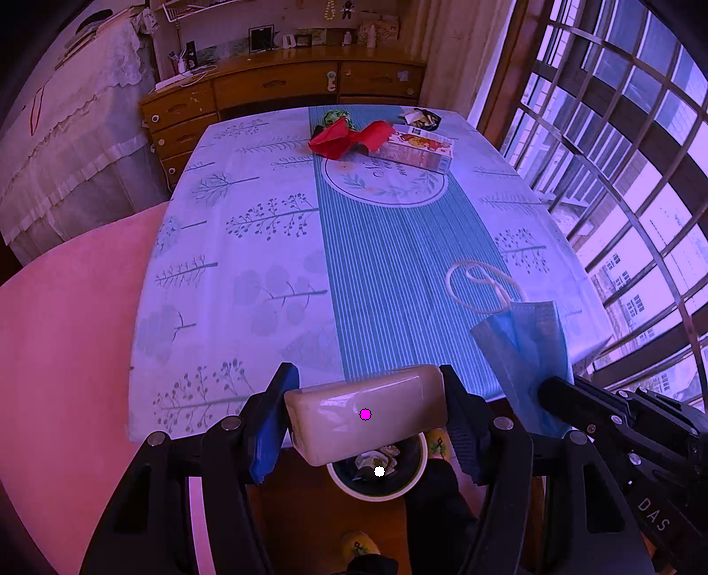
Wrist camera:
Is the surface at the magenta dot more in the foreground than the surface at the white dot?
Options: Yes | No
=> Yes
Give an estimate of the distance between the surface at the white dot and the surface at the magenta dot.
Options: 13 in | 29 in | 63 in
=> 29 in
